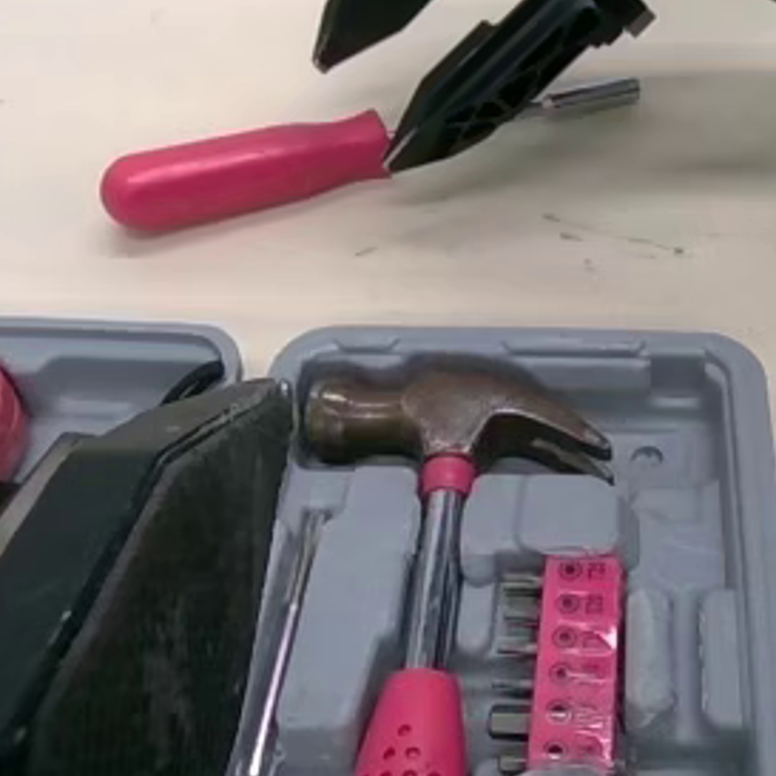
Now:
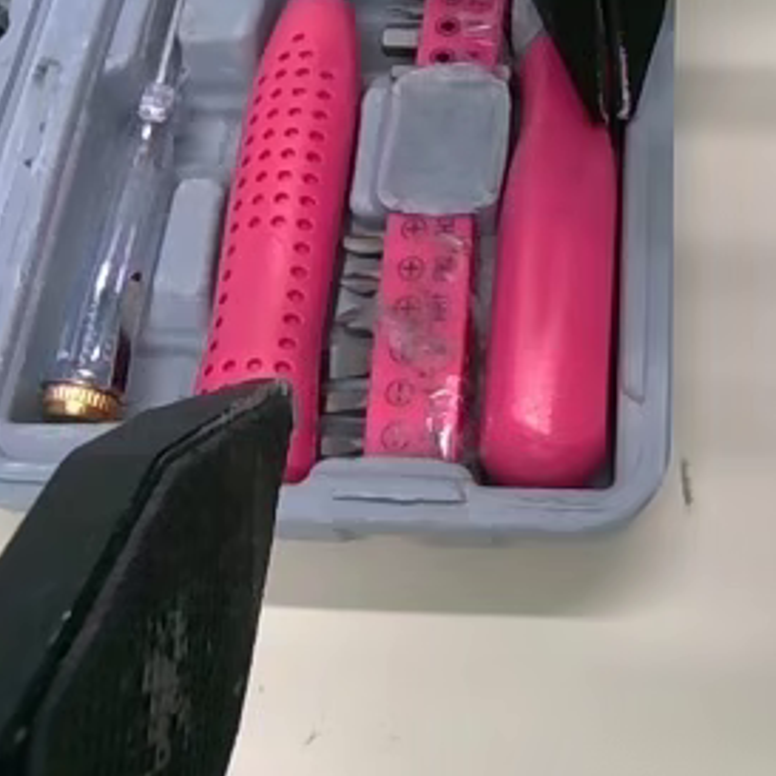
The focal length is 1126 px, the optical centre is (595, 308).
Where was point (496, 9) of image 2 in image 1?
[607, 694]
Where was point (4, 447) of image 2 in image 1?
out of view
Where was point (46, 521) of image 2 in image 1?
on the gripper
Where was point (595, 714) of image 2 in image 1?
out of view
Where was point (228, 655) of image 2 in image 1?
on the gripper
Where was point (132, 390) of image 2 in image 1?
out of view
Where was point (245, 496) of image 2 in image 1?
on the gripper
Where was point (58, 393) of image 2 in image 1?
out of view
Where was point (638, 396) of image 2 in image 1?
out of view
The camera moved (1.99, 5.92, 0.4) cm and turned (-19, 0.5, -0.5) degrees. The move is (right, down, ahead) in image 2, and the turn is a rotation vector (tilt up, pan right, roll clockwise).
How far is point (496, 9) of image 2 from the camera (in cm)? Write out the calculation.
Match in image 1: (607, 694)
Lens distortion: small
Without the rotation = (607, 694) rotated by (19, -0.5, 0.5) degrees = (595, 307)
Shift in y = 307 - 9 = 298 px
Pixels from centre = 307 - 308 = -1 px
Depth = (focal length · move down - pixels from centre · move ahead) / shift = (1126 · 5.92 - (-1) · 0.4) / 298 = (6665.92 - (-0.4)) / 298 = 6666.32 / 298 = 22.4 cm
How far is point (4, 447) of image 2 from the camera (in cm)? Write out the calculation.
Match in image 1: out of view, so can't triangulate
Estimated depth ≈ 18.0 cm
